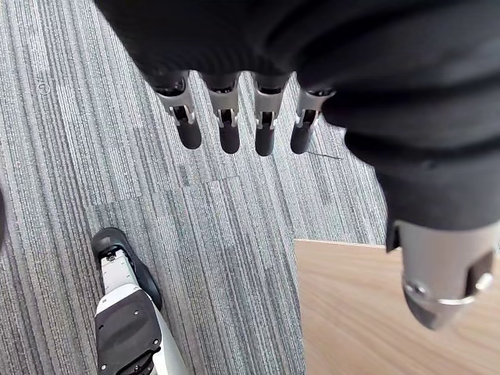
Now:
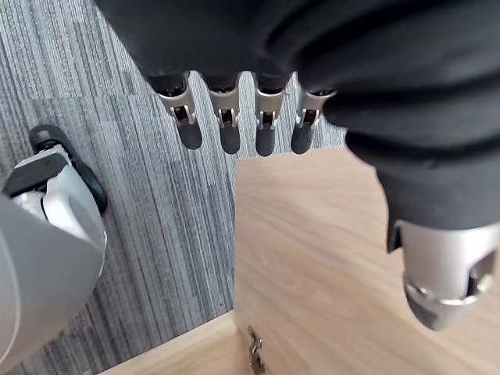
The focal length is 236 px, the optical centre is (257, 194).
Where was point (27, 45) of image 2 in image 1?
[93, 156]
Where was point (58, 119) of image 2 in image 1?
[119, 221]
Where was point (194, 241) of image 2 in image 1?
[253, 339]
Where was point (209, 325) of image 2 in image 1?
out of view
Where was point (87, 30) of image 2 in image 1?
[145, 134]
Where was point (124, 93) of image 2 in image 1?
[179, 186]
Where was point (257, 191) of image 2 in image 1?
[330, 286]
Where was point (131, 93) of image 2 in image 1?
[186, 185]
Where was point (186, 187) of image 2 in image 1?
[242, 275]
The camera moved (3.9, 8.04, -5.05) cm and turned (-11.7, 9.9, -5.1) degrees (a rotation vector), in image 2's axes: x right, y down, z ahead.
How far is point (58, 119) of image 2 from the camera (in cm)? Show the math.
Same point in image 1: (119, 221)
Lens distortion: small
With the camera's turn undone = (119, 221) rotated by (11.7, -9.9, 5.1) degrees = (57, 157)
Parallax in y = 157 − 119 = 38 px
Pixels from centre = 157 − 194 = -37 px
Depth = (focal length × move down − pixels from centre × move ahead) ÷ parallax = (236 × 8.04 − (-37) × (-5.05)) ÷ 38 = (1897.44 − 186.85) ÷ 38 = 1710.59 ÷ 38 = 45.0 cm
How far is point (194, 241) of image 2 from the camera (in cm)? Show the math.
Same point in image 1: (253, 339)
Lens distortion: small
With the camera's turn undone = (253, 339) rotated by (11.7, -9.9, 5.1) degrees = (204, 279)
Parallax in y = 279 − 241 = 38 px
Pixels from centre = 279 − 194 = 85 px
Depth = (focal length × move down − pixels from centre × move ahead) ÷ parallax = (236 × 8.04 − 85 × (-5.05)) ÷ 38 = (1897.44 − (-429.25)) ÷ 38 = 2326.69 ÷ 38 = 61.2 cm
